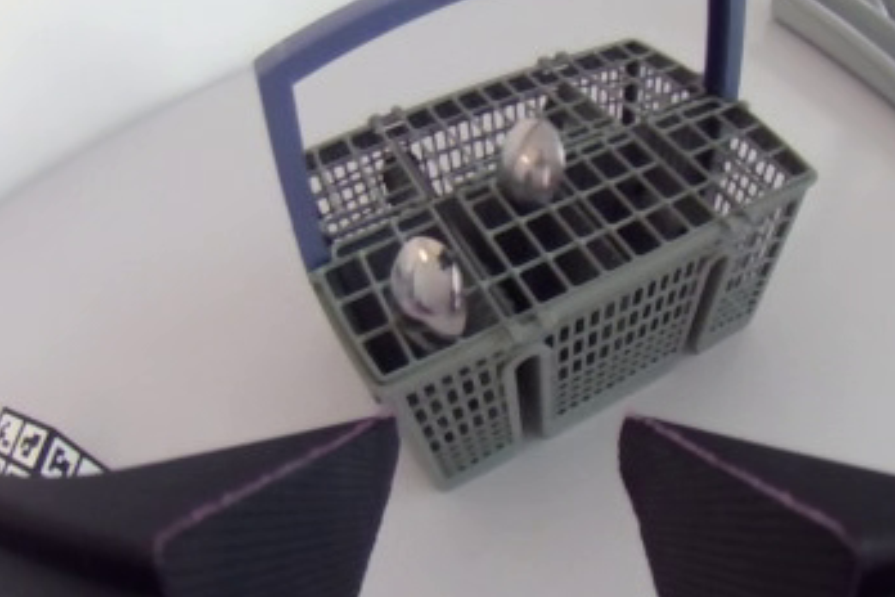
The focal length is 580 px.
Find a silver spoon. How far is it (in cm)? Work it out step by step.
Pixel: (425, 276)
Edge pixels: (428, 238), (428, 328)
Size in pixels = 328 - 238 = 90 px
Physical size ≈ 3.0 cm
Distance from the camera = focal length · physical size / size in pixels = 580 · 3.0 / 90 = 19.3 cm
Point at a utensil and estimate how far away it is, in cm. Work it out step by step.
Pixel: (536, 155)
Edge pixels: (529, 201), (537, 116)
Size in pixels = √((537 - 529)² + (201 - 116)²) = 85 px
Physical size ≈ 3.4 cm
Distance from the camera = focal length · physical size / size in pixels = 580 · 3.4 / 85 = 23.2 cm
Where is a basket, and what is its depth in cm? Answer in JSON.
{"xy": [615, 274], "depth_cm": 21.2}
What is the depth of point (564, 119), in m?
0.282
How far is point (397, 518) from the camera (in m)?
0.275
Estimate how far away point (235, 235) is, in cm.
41.1
